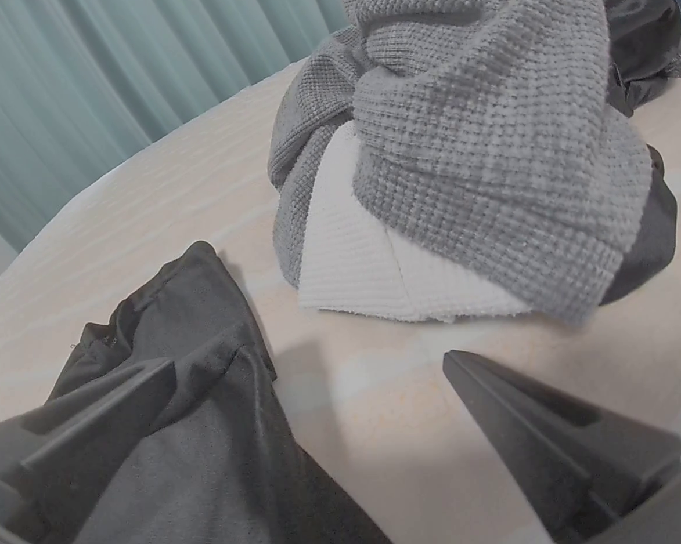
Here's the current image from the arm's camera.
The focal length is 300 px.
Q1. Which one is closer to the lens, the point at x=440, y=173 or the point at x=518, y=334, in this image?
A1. Closer: the point at x=440, y=173

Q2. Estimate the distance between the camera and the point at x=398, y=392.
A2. Close to 10.8 centimeters.

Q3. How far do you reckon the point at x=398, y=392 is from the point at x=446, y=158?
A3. The distance is about 8.1 centimeters.

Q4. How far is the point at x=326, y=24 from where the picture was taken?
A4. Estimated at 97.2 centimeters.

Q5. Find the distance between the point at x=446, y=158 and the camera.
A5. The point at x=446, y=158 sits about 6.8 centimeters away.

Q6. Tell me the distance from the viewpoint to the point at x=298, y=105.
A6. Looks like 16.4 centimeters.

